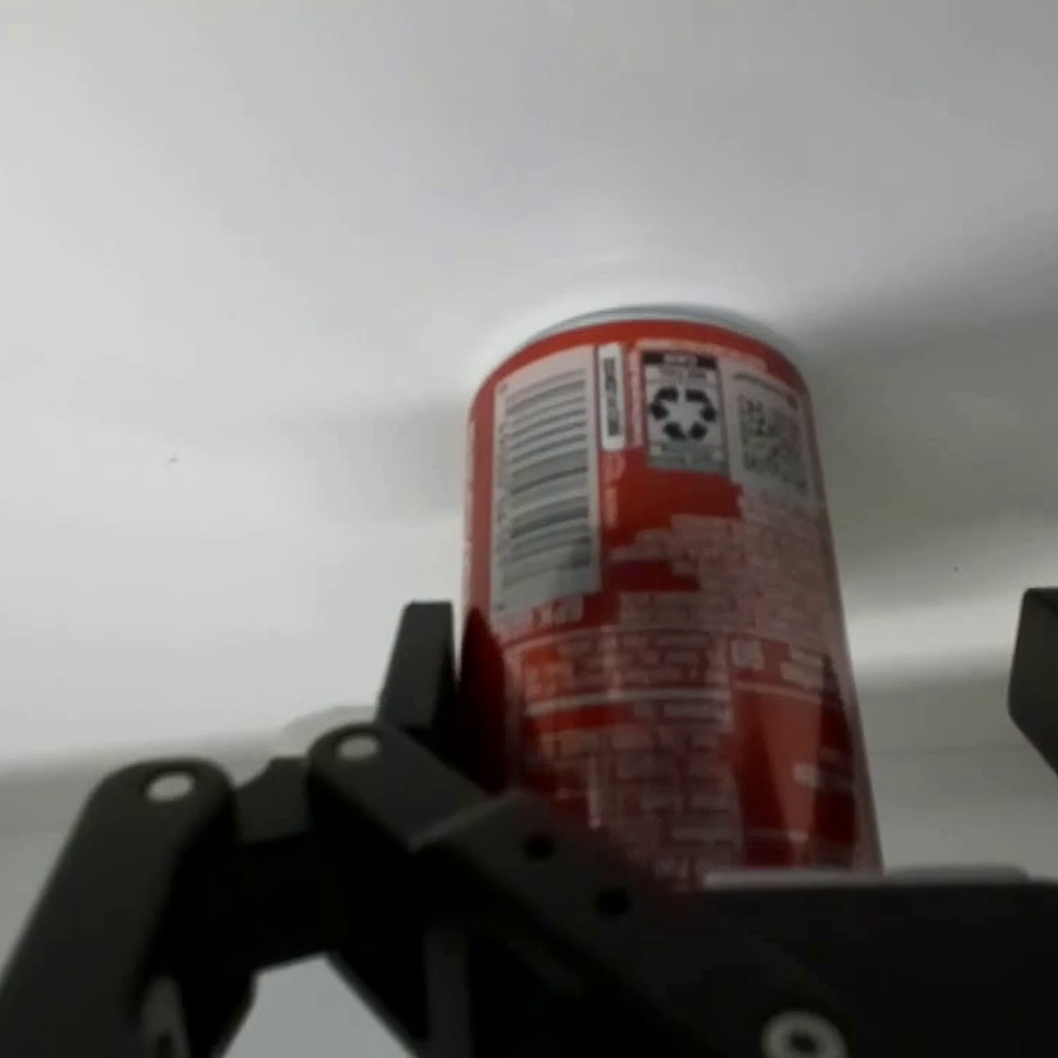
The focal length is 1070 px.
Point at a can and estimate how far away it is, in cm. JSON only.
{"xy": [660, 703], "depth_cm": 13.1}
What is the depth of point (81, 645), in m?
0.272
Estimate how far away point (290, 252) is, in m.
0.148
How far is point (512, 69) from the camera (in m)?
0.123
